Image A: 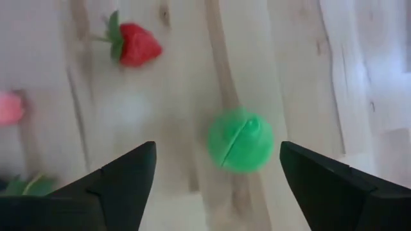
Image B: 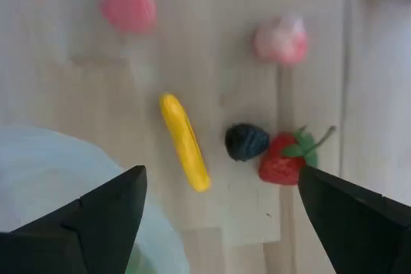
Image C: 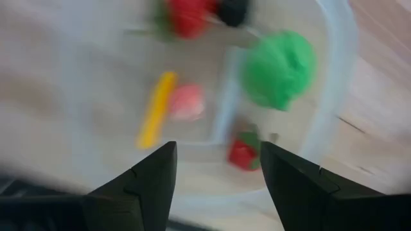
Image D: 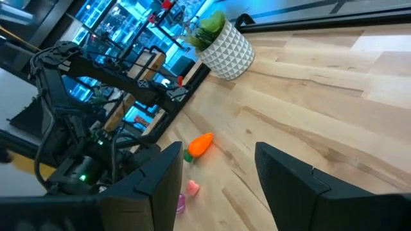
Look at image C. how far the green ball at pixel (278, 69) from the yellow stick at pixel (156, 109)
Approx. 10.2 centimetres

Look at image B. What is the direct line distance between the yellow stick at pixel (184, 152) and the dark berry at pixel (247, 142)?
Approx. 4.1 centimetres

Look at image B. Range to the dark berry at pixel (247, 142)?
Approx. 15.9 centimetres

